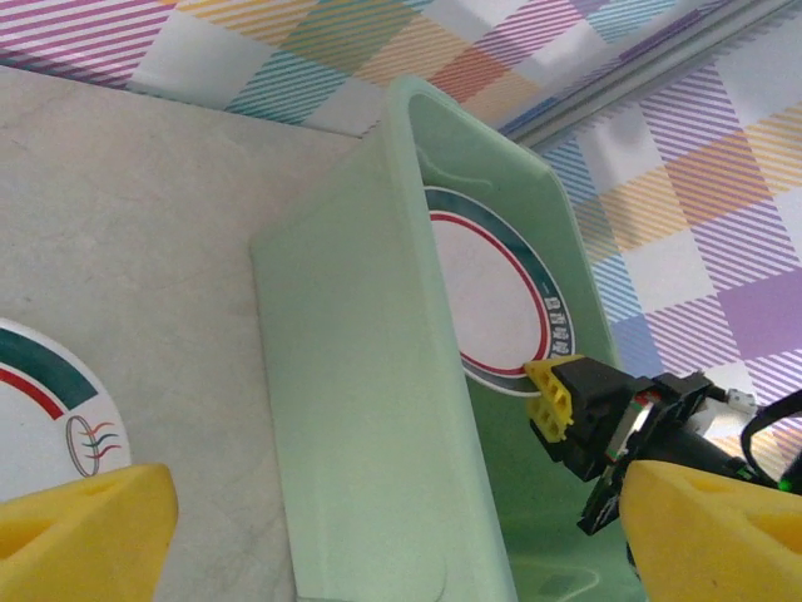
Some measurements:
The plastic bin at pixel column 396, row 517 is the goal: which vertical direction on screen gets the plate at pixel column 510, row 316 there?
Down.

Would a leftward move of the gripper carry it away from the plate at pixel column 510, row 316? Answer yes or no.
Yes.

